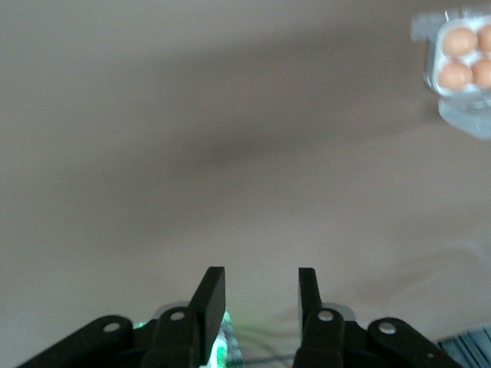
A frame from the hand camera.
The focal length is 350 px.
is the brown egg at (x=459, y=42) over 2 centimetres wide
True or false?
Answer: True
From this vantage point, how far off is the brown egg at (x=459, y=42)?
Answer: 0.454 metres
